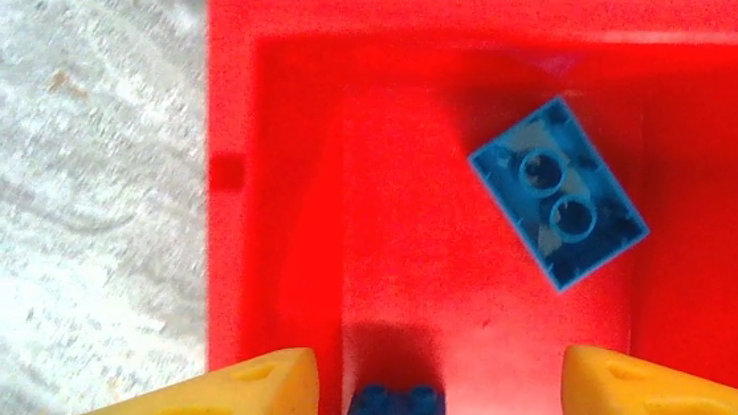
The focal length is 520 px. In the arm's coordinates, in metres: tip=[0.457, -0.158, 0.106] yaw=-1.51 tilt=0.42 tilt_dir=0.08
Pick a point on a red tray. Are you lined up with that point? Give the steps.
Red tray: at (363, 247)
Where the gripper would land: (439, 280)
Gap right in the image ≈ -0.025 m
Gap up in the image ≈ 0.012 m
Image right, in the arm's axes = (cos(yaw), sin(yaw)) = (cos(-1.51), sin(-1.51)) = (0.061, -0.998)
Image up, in the arm's axes = (-sin(yaw), cos(yaw)) = (0.998, 0.061)
Move = gap right × image right + gap up × image up = -0.025 × (0.061, -0.998) + 0.012 × (0.998, 0.061) = (0.010, 0.026) m
Target = tip + move = (0.457, -0.158) + (0.010, 0.026) = (0.467, -0.132) m
Length of the move = √(0.010² + 0.026²) = 0.028 m
Lined up (within 0.02 m)? 0.028 ≥ 0.02, so no
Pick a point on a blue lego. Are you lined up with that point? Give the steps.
Blue lego: at (551, 183)
Where the gripper would land: (439, 280)
Gap right in the image ≈ 0.033 m
Gap up in the image ≈ 0.033 m
Image right, in the arm's axes = (cos(yaw), sin(yaw)) = (cos(-1.51), sin(-1.51)) = (0.061, -0.998)
Image up, in the arm's axes = (-sin(yaw), cos(yaw)) = (0.998, 0.061)
Move = gap right × image right + gap up × image up = 0.033 × (0.061, -0.998) + 0.033 × (0.998, 0.061) = (0.035, -0.031) m
Target = tip + move = (0.457, -0.158) + (0.035, -0.031) = (0.492, -0.189) m
Length of the move = √(0.035² + (-0.031)²) = 0.047 m
Lined up (within 0.02 m)? 0.047 ≥ 0.02, so no
